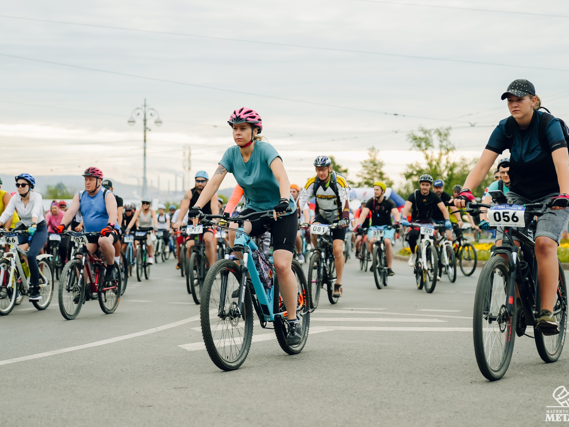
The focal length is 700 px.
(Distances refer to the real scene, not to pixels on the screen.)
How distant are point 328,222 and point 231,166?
193 inches

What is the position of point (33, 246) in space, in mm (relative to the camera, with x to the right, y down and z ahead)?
(-3552, 463, 9812)

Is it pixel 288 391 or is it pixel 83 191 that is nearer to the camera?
pixel 288 391

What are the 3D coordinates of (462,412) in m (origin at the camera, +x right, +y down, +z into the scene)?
(1.00, 1.12, 3.94)

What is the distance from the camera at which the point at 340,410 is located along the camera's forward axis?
4.02 meters

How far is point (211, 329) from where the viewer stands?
5.00 meters

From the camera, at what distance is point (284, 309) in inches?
233

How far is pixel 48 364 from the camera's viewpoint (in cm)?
560

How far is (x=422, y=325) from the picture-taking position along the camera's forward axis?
7741mm

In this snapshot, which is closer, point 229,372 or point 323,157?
point 229,372

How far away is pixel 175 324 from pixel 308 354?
102 inches

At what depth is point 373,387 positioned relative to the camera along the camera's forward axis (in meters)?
4.60

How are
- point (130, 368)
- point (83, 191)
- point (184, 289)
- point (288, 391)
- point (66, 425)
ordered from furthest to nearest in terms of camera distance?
point (184, 289) → point (83, 191) → point (130, 368) → point (288, 391) → point (66, 425)

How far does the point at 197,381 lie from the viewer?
4.83m

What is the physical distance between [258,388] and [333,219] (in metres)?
6.11

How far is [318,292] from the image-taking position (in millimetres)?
10013

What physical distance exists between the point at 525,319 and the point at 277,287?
198 centimetres

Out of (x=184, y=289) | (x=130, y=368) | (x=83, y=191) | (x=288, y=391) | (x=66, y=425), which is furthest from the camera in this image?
(x=184, y=289)

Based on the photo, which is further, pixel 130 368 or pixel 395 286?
pixel 395 286

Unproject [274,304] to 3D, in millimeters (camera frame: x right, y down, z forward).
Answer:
(-87, 760, 5820)

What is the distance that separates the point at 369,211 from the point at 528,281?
9.42 metres

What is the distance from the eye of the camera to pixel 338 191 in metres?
10.1

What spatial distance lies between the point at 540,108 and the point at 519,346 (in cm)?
210
